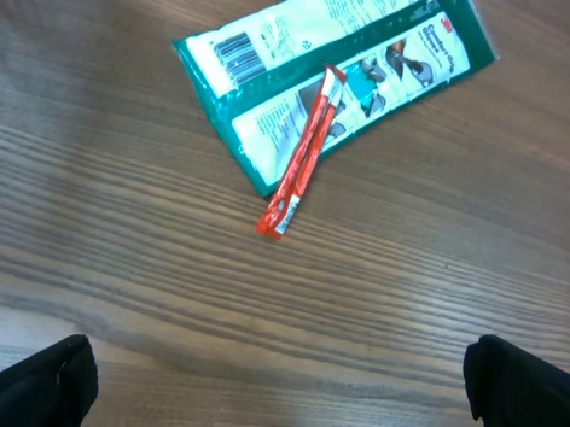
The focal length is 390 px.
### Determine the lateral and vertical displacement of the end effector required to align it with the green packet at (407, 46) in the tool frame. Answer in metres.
Right by 0.112m and up by 0.056m

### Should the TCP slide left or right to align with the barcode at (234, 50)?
Left

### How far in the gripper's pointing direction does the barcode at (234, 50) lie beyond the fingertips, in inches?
10.5in

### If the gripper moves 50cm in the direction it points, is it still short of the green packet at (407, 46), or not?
No

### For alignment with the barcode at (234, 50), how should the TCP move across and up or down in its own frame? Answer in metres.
Left by 0.041m and up by 0.056m

